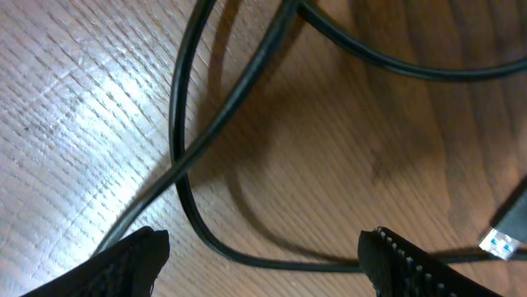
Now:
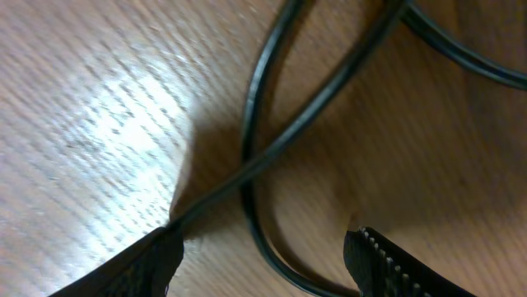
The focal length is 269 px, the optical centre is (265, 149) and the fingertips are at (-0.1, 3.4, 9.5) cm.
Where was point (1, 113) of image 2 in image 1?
out of view
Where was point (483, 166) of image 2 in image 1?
[387, 137]
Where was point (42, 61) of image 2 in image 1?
out of view
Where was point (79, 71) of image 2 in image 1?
[30, 62]
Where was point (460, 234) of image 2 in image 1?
[375, 196]
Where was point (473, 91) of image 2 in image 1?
[373, 77]
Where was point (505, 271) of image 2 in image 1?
[414, 226]
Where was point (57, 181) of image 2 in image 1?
[17, 161]
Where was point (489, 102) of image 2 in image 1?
[387, 85]
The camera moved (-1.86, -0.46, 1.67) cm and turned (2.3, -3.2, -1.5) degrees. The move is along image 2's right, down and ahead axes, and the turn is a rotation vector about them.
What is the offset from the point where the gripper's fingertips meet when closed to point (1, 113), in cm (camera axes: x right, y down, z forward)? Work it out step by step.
Match in image 1: out of view, so can't triangulate
Estimated depth ≈ 8.3 cm
Right of the camera ≈ -8.3 cm
Down from the camera ≈ -1.1 cm
From the fingertips = (right, down, depth) - fingertips = (-8.3, -1.1, 8.3) - (-0.1, 3.4, 9.5) = (-8.2, -4.5, -1.2) cm
Between the fingers? no
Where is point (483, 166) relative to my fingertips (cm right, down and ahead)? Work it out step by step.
Match in image 1: (387, 137)
Lens distortion: small
Corrected for the turn = (387, 137) rotated by (-2.3, 3.2, 1.5) degrees = (406, 151)
Disparity in x = 406 - 483 = -77 px
Pixels from centre = 406 - 265 = 141 px
Depth = (focal length * move right - pixels from centre * move ahead) / disparity = (269 * (-1.86) - 141 * 1.67) / (-77) = (-500.34 - 235.47) / (-77) = -735.81 / (-77) = 9.6 cm
Right of the camera ≈ 7.9 cm
Down from the camera ≈ 0.6 cm
From the fingertips = (right, down, depth) - fingertips = (7.9, 0.6, 9.6) - (-0.1, 3.4, 9.5) = (8.0, -2.8, 0.1) cm
Between the fingers? no
